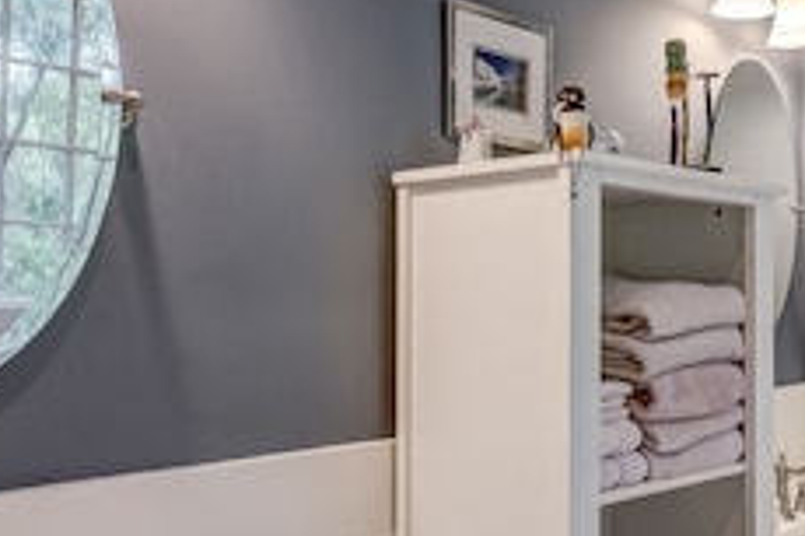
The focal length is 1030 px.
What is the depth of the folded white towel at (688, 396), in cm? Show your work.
Edges: (632, 405), (746, 382)
Physical size ~ 18.3 cm
Apparent size = sqrt((746 - 632)**2 + (405 - 382)**2) = 116 px
Distance = focal length * physical size / apparent size = 1030 * 18.3 / 116 = 162.5 cm
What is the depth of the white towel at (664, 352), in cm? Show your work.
Edges: (602, 361), (746, 351)
Physical size ~ 21.9 cm
Apparent size = sqrt((746 - 602)**2 + (361 - 351)**2) = 144 px
Distance = focal length * physical size / apparent size = 1030 * 21.9 / 144 = 156.6 cm
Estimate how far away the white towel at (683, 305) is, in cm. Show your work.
Edges: (603, 307), (746, 315)
Physical size ~ 22.4 cm
Apparent size = sqrt((746 - 603)**2 + (315 - 307)**2) = 143 px
Distance = focal length * physical size / apparent size = 1030 * 22.4 / 143 = 161.3 cm
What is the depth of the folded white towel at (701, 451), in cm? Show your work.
Edges: (647, 469), (745, 443)
Physical size ~ 16.2 cm
Apparent size = sqrt((745 - 647)**2 + (469 - 443)**2) = 101 px
Distance = focal length * physical size / apparent size = 1030 * 16.2 / 101 = 165.2 cm
